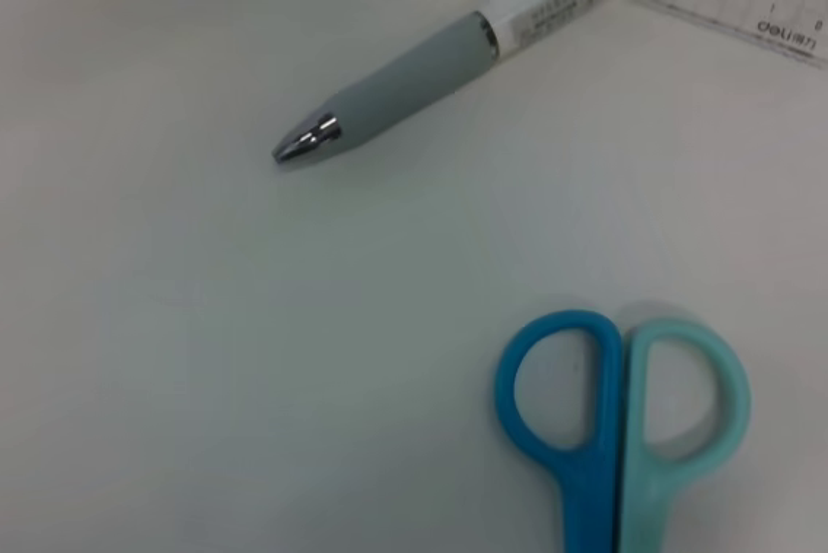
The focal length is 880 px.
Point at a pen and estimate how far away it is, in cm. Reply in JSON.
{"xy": [489, 35], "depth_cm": 19.6}
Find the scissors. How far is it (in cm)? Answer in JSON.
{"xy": [618, 488], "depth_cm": 18.8}
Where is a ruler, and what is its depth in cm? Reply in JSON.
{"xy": [790, 28], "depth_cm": 19.9}
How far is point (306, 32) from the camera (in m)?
0.207
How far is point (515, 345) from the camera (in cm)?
19.2
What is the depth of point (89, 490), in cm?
19.8
